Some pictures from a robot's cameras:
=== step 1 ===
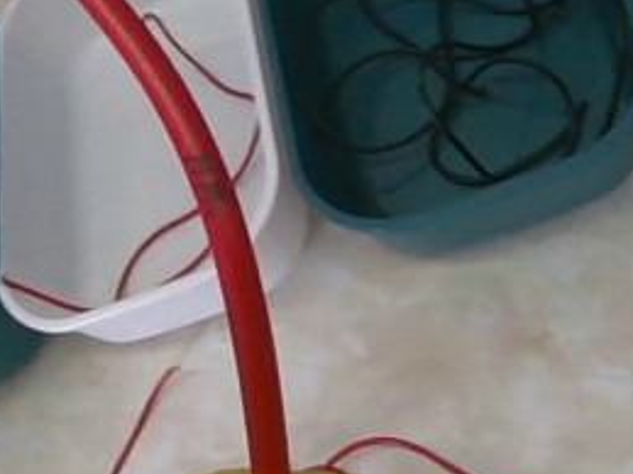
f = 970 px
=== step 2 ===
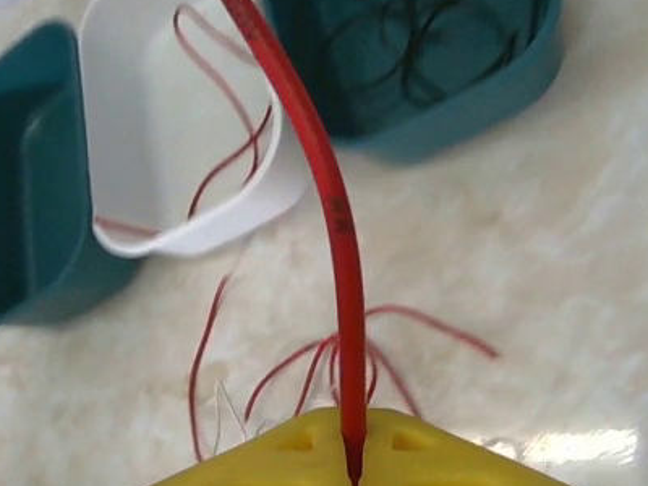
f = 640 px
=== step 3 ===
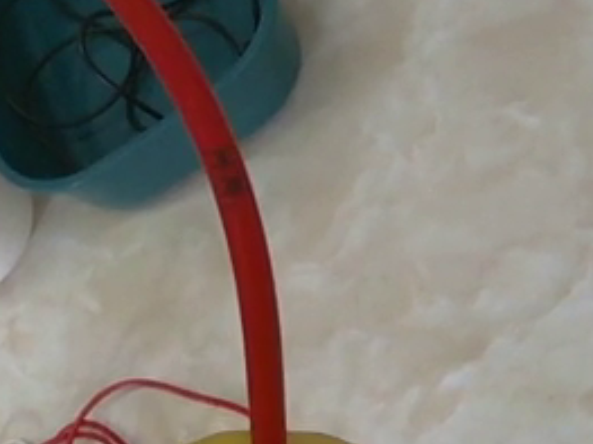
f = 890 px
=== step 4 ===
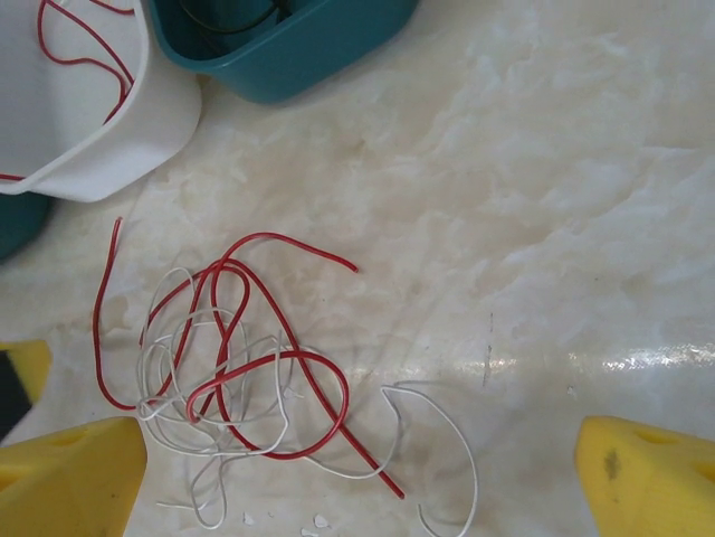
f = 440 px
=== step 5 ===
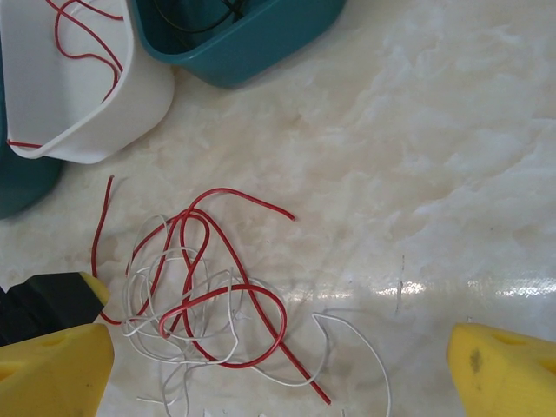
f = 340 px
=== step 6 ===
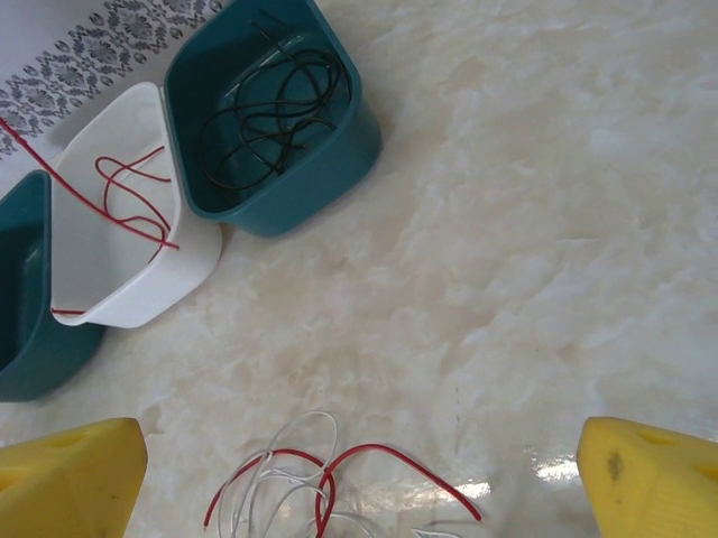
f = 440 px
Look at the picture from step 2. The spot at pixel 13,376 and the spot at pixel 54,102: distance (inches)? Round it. About 10 inches apart.
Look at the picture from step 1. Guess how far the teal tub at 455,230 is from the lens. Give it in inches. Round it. Maybe 17 inches.
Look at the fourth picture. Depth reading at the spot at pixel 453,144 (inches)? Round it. Depth: 10 inches.
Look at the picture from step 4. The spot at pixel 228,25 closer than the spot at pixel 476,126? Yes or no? no
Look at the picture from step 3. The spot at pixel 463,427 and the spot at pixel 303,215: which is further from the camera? Farther: the spot at pixel 303,215
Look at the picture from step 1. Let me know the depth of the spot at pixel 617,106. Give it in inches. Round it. The spot at pixel 617,106 sits about 17 inches away.
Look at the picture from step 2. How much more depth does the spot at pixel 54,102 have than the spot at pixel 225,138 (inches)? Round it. by 5 inches
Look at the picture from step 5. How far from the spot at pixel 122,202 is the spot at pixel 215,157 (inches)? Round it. They're about 4 inches apart.
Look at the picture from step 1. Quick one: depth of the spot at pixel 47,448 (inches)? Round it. It's roughly 20 inches from the lens.
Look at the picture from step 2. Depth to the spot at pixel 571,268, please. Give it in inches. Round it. Somewhere near 13 inches.
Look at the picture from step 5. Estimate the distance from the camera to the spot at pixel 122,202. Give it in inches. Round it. Estimated at 13 inches.
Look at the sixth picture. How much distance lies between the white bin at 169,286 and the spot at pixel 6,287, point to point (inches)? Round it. Looks like 12 inches.
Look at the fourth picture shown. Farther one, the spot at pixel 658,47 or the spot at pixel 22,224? I'd go with the spot at pixel 22,224.
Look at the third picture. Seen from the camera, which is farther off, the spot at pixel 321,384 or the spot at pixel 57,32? I think the spot at pixel 57,32.
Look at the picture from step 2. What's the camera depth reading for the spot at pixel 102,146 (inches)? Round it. Looks like 19 inches.
